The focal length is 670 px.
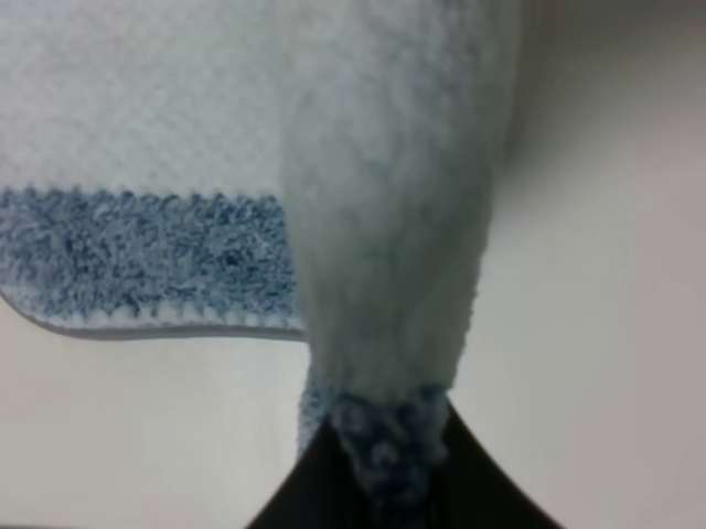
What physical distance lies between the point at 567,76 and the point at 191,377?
0.558ft

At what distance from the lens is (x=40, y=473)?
27.0 centimetres

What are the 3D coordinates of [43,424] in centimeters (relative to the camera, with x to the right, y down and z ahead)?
(-12.1, 6.4, 26.5)

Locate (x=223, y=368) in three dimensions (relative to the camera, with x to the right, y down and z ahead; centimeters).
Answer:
(-4.9, 4.0, 25.2)

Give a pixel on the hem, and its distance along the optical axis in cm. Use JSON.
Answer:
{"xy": [166, 330], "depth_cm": 25.0}

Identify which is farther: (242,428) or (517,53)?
(242,428)

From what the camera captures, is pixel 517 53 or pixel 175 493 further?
pixel 175 493

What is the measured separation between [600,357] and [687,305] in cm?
3.4

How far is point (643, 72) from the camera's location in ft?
0.706

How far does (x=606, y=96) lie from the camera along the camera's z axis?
8.57 inches

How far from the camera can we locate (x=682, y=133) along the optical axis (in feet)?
0.717

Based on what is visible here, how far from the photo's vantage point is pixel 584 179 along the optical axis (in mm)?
224

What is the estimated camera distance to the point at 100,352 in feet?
0.837

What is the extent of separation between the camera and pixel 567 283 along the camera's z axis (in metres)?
0.233

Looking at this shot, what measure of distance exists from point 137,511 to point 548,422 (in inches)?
6.47

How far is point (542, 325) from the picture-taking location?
0.778 ft

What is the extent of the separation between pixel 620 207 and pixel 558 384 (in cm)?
6.6
